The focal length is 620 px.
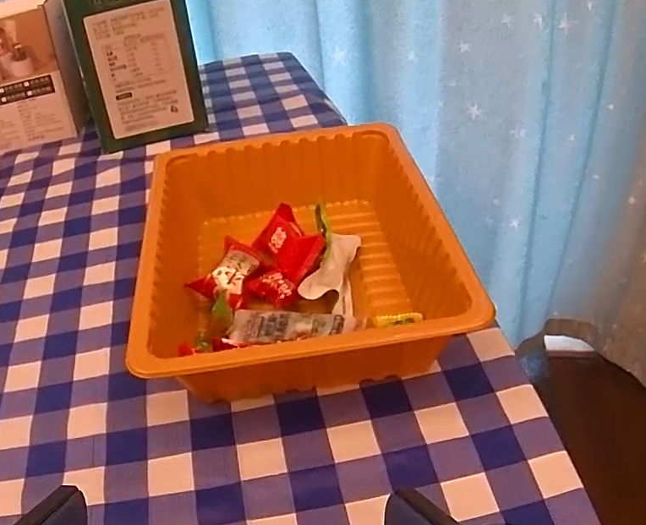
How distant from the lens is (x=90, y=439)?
382mm

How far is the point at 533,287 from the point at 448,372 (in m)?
0.93

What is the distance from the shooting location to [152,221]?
46.6cm

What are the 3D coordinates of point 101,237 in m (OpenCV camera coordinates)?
(-0.204, -0.026, 0.566)

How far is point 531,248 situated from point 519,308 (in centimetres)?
14.6

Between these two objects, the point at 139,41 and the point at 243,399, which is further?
the point at 139,41

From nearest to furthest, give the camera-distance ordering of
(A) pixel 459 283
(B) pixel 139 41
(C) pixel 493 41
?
(A) pixel 459 283
(B) pixel 139 41
(C) pixel 493 41

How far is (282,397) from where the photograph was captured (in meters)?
0.40

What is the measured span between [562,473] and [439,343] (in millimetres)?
111

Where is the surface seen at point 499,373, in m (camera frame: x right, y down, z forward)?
(0.119, 0.071, 0.410)

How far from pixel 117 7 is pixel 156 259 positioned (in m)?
0.34

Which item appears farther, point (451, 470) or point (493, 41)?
point (493, 41)

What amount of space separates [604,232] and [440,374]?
962 millimetres

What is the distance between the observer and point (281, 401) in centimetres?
40.1

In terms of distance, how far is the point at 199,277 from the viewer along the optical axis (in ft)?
1.66

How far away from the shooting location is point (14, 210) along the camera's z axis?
0.62 meters

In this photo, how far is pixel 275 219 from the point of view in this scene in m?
0.51

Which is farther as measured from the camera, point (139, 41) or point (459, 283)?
point (139, 41)

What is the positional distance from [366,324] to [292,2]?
2.177 ft

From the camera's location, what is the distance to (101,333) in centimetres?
46.4

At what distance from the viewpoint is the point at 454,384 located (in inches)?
15.94

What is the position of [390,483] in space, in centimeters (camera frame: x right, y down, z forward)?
(4.1, 12.5, 34.7)

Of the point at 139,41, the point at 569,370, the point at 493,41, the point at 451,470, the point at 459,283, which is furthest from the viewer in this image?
the point at 569,370
